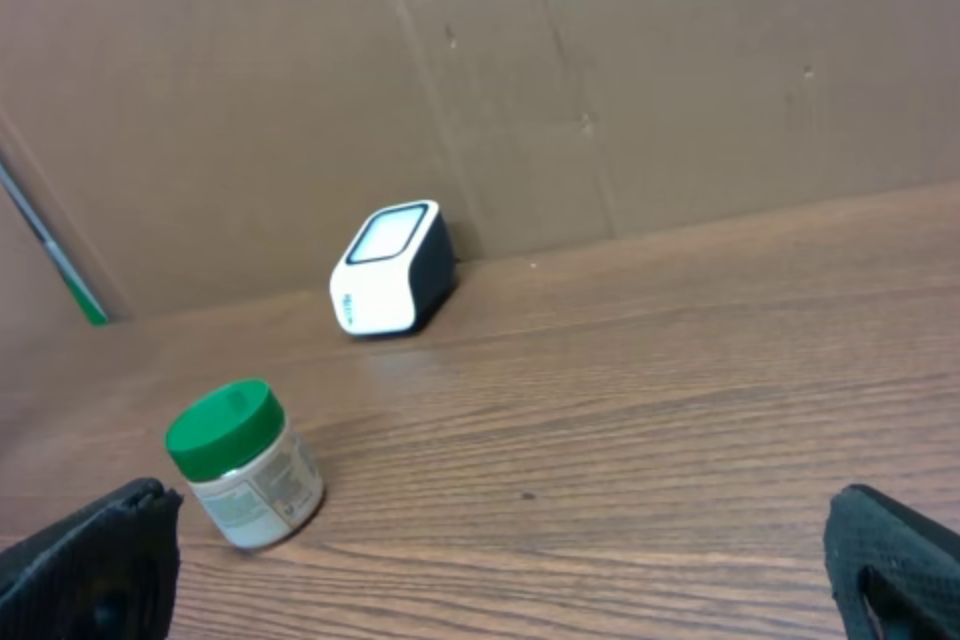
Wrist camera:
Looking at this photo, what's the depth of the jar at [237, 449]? roughly 36.7 centimeters
